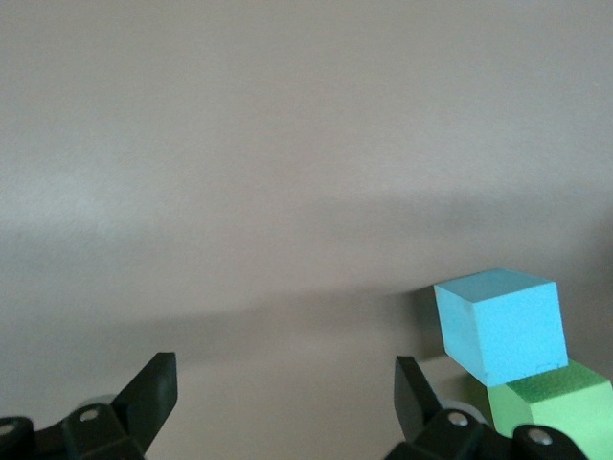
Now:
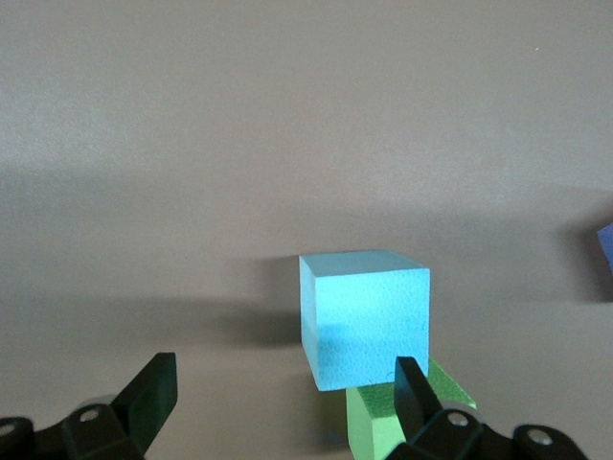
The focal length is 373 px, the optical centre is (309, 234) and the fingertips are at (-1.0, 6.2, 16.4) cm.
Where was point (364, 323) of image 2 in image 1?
[512, 330]
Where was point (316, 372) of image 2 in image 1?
[481, 373]
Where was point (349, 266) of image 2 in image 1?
[486, 288]
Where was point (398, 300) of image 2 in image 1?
[535, 309]
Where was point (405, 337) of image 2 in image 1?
[546, 337]
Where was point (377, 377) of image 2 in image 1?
[529, 371]
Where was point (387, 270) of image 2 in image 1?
[522, 288]
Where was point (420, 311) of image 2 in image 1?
[554, 316]
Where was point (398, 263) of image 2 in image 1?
[524, 279]
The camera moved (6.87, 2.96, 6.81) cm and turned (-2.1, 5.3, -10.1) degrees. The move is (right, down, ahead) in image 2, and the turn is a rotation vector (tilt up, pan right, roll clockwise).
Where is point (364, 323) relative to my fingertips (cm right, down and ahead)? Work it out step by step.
Same point in image 1: (512, 330)
Lens distortion: small
Corrected for the turn = (512, 330) rotated by (2.1, -5.3, 10.1) degrees = (450, 341)
Shift in x = 450 − 364 = 86 px
Pixels from centre = 450 − 309 = 141 px
Depth = (focal length × move right − pixels from centre × move ahead) ÷ shift = (373 × 6.87 − 141 × 6.81) ÷ 86 = (2562.51 − 960.21) ÷ 86 = 1602.3 ÷ 86 = 18.6 cm
Right of the camera = (x − centre x) × depth ÷ focal length = (364 − 309) × 18.6 ÷ 373 = 2.7 cm
Down from the camera = (y − centre y) × depth ÷ focal length = (323 − 234) × 18.6 ÷ 373 = 4.4 cm
Offset = (right, down, depth) − fingertips = (2.7, 4.4, 18.6) − (-1.0, 6.2, 16.4) = (3.7, -1.8, 2.2) cm
Would closing now pinch that exact spot? no
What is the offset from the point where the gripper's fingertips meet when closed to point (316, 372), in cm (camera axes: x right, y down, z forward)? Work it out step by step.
Same point in image 1: (481, 373)
Lens distortion: small
Corrected for the turn = (481, 373) rotated by (2.1, -5.3, 10.1) degrees = (415, 377)
Shift in x = 415 − 316 = 99 px
Pixels from centre = 415 − 309 = 106 px
Depth = (focal length × move right − pixels from centre × move ahead) ÷ shift = (373 × 6.87 − 106 × 6.81) ÷ 99 = (2562.51 − 721.86) ÷ 99 = 1840.65 ÷ 99 = 18.6 cm
Right of the camera = (x − centre x) × depth ÷ focal length = (316 − 309) × 18.6 ÷ 373 = 0.3 cm
Down from the camera = (y − centre y) × depth ÷ focal length = (372 − 234) × 18.6 ÷ 373 = 6.9 cm
Offset = (right, down, depth) − fingertips = (0.3, 6.9, 18.6) − (-1.0, 6.2, 16.4) = (1.3, 0.7, 2.2) cm
Would closing now pinch that exact spot? no
